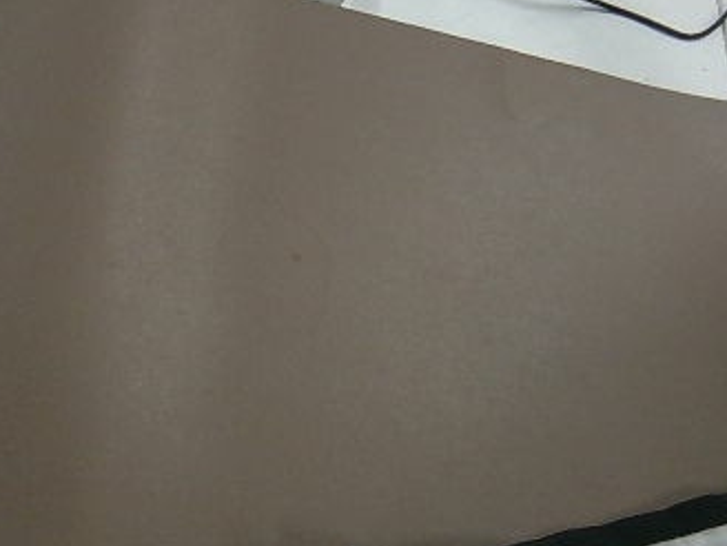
I need to know: is point (109, 413) over 30 inches from the camera? (yes/no)
Answer:
no
How far off is point (699, 187) from point (273, 445) (inches)?
Answer:
8.4
Estimate the camera's range to point (49, 100). [inches]
Answer:
13.4
